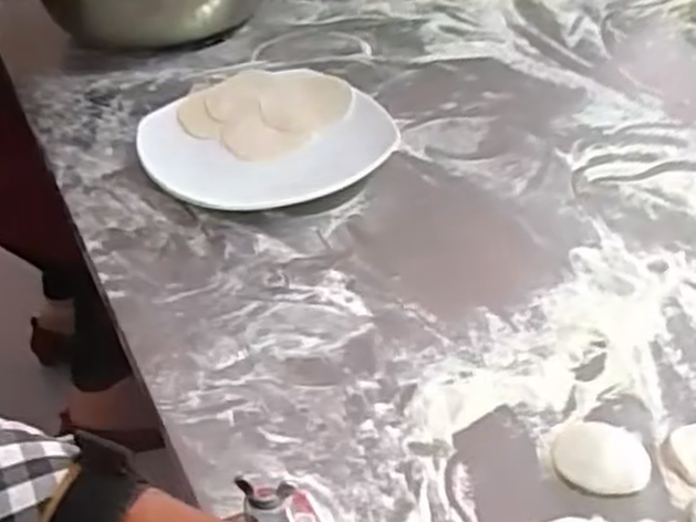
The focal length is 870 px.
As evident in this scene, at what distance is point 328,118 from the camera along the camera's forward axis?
661 millimetres

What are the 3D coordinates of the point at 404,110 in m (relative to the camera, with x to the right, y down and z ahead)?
(0.044, -0.122, 0.713)

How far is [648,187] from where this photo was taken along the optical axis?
24.06 inches

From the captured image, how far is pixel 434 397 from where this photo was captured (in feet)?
1.511

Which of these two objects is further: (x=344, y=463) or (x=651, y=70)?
(x=651, y=70)

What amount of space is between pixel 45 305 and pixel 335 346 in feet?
2.858

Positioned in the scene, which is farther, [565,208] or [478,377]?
[565,208]

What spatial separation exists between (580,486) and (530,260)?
0.547 feet

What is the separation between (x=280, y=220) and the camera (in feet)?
1.928

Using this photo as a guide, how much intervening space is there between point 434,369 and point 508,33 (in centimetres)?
44.0

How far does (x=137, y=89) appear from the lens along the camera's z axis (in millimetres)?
760

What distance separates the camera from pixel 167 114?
2.263 ft

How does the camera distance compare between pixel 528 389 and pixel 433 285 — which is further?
pixel 433 285

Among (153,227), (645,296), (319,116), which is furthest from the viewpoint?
(319,116)

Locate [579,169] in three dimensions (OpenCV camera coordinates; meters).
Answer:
(0.161, -0.065, 0.636)

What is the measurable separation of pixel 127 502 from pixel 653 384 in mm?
296

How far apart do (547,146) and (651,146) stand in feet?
0.233

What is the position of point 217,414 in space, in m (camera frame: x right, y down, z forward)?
(-0.069, 0.081, 0.457)

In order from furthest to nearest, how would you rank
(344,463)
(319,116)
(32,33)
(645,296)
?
1. (32,33)
2. (319,116)
3. (645,296)
4. (344,463)

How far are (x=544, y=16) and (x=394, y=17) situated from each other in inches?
5.55

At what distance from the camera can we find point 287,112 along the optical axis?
2.210 feet

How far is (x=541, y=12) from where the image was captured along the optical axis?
0.857 m

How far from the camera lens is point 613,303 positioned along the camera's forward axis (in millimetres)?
517
